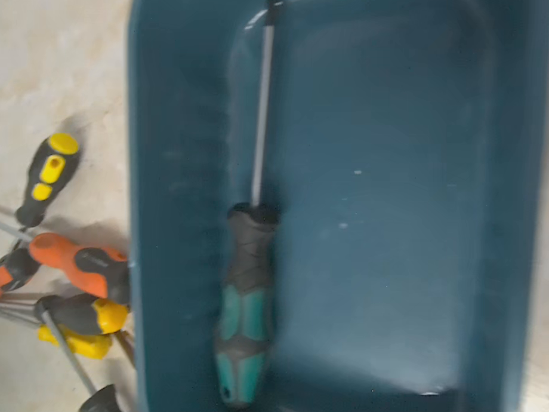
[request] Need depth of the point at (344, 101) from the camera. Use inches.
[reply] 7.8 in
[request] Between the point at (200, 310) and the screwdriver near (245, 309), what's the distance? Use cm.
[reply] 3.0 cm
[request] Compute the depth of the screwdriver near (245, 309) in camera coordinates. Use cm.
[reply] 21.1 cm
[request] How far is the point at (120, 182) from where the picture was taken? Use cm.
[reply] 29.0 cm
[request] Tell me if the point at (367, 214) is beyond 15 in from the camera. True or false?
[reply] false
